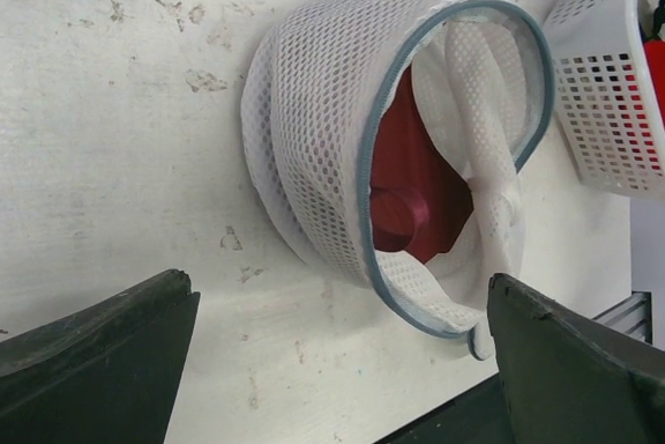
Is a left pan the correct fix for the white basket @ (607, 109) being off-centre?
No

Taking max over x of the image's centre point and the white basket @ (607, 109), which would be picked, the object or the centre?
The object

